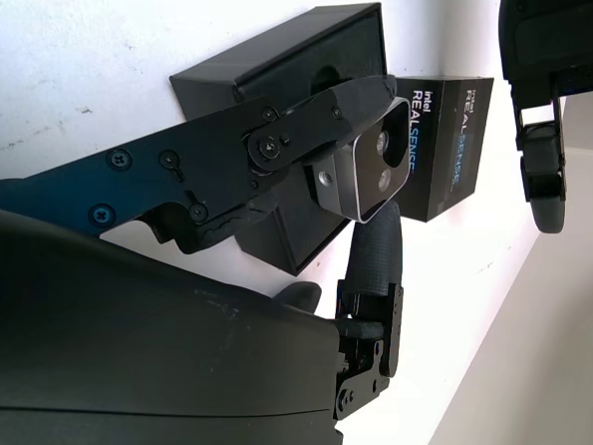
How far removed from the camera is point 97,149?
13.1 centimetres

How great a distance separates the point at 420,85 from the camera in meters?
0.218

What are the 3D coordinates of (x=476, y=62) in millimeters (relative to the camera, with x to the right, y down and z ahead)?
(143, -127, 304)

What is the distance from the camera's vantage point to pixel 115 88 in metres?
0.131

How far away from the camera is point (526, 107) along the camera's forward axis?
0.219 metres

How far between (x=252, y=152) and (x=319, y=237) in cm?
8.3

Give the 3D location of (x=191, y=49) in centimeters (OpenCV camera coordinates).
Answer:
(-3.8, -6.3, 14.5)

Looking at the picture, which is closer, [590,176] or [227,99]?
[227,99]

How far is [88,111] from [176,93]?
3.0cm

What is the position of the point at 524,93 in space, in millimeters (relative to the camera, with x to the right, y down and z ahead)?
(128, -72, 213)

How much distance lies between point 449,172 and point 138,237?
191 millimetres

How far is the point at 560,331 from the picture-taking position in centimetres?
64.8

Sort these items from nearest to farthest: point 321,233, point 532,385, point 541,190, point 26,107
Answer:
point 26,107
point 321,233
point 541,190
point 532,385

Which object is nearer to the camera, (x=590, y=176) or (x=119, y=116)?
(x=119, y=116)

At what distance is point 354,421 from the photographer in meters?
0.301

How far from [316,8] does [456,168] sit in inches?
5.45

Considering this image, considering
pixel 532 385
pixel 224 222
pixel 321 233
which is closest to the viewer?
pixel 224 222

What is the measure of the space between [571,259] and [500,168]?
1.509 ft

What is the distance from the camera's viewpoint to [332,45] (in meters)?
0.143

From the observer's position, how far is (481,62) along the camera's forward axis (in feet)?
1.016

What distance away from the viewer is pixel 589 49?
7.12 inches

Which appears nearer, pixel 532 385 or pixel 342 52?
pixel 342 52
